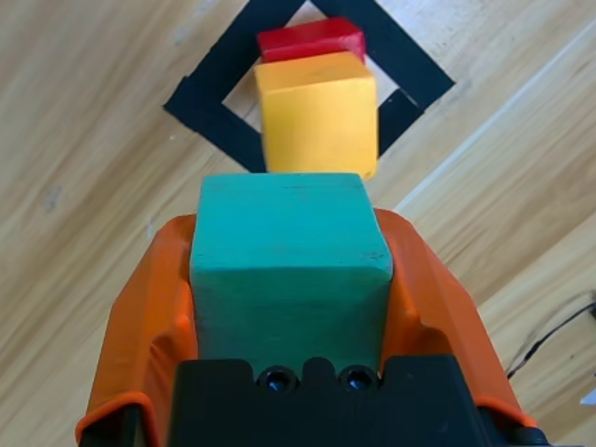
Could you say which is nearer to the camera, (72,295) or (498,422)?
(498,422)

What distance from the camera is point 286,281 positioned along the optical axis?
0.362ft

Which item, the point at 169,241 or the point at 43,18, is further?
the point at 43,18

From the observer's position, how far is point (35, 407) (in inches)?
13.50

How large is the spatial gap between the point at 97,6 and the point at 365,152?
0.456ft

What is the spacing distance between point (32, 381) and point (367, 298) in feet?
0.97

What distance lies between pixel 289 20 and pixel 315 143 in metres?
0.08

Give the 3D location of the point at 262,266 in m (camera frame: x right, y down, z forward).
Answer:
(-0.007, 0.008, 0.108)

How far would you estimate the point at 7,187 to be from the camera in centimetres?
26.8

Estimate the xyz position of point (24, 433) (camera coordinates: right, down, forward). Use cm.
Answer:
(-18.4, 14.2, 35.3)

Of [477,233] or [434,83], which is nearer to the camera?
[434,83]

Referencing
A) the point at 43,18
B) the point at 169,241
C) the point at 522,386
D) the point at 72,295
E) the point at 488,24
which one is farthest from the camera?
the point at 522,386

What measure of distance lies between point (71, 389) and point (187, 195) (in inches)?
6.24

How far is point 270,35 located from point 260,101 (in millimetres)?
66

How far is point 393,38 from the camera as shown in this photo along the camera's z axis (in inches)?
10.16

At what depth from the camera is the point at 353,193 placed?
0.13 m

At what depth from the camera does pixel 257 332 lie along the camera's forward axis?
117 mm

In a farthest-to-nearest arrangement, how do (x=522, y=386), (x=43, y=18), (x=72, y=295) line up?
1. (x=522, y=386)
2. (x=72, y=295)
3. (x=43, y=18)

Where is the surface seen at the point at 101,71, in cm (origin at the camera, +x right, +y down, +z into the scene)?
(-9.3, -7.2, 24.7)

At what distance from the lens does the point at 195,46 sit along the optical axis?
0.25 meters

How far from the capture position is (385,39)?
10.15 inches

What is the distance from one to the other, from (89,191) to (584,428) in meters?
0.38

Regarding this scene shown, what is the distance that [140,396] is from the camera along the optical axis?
8.6 centimetres
